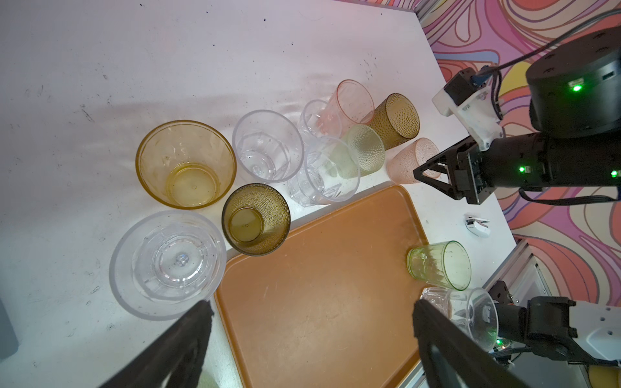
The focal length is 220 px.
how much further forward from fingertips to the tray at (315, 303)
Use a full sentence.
Counting only the direction the gripper points, the tray at (315, 303) is ahead of the jaw tips by 15 cm.
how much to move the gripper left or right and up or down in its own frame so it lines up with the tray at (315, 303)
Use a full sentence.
The gripper should go 1 cm to the right and 19 cm down.
